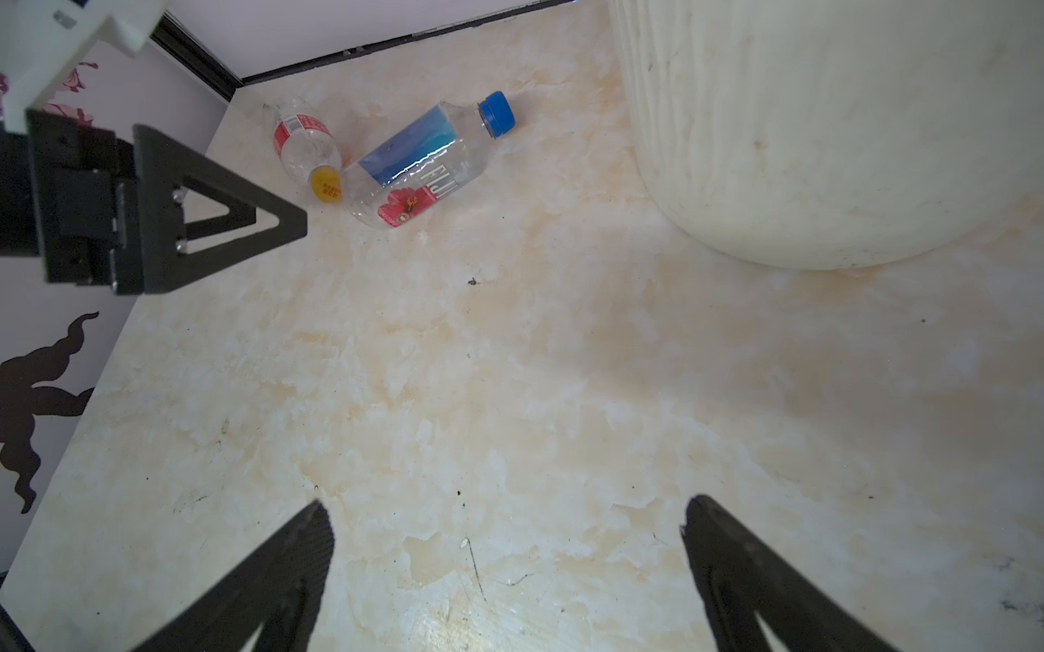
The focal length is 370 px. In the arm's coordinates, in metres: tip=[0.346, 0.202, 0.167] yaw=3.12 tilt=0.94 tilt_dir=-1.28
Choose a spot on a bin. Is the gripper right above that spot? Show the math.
Bin: pixel (819, 140)
Where the gripper would land: (604, 501)
Gap right in the image: about 0.107 m
Gap up in the image: about 0.117 m
Image right, in the arm's axes = (cos(yaw), sin(yaw)) = (cos(3.12), sin(3.12)) = (-1.000, 0.022)
Image up, in the arm's axes = (-sin(yaw), cos(yaw)) = (-0.022, -1.000)
Move = gap right * image right + gap up * image up = 0.107 * (-1.000, 0.022) + 0.117 * (-0.022, -1.000) = (-0.110, -0.115) m
Target = tip + move = (0.346, 0.202) + (-0.110, -0.115) = (0.236, 0.087) m
Distance to move = sqrt((-0.110)^2 + (-0.115)^2) = 0.159 m
Lined up (within 0.02 m)? 0.159 >= 0.02, so no
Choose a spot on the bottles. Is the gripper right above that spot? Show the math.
Bottles: pixel (417, 163)
Where the gripper would land: (604, 501)
Gap right in the image: about -0.130 m
Gap up in the image: about 0.251 m
Image right, in the arm's axes = (cos(yaw), sin(yaw)) = (cos(3.12), sin(3.12)) = (-1.000, 0.022)
Image up, in the arm's axes = (-sin(yaw), cos(yaw)) = (-0.022, -1.000)
Move = gap right * image right + gap up * image up = -0.130 * (-1.000, 0.022) + 0.251 * (-0.022, -1.000) = (0.124, -0.254) m
Target = tip + move = (0.346, 0.202) + (0.124, -0.254) = (0.470, -0.052) m
Distance to move = sqrt(0.124^2 + (-0.254)^2) = 0.283 m
Lined up (within 0.02 m)? 0.283 >= 0.02, so no
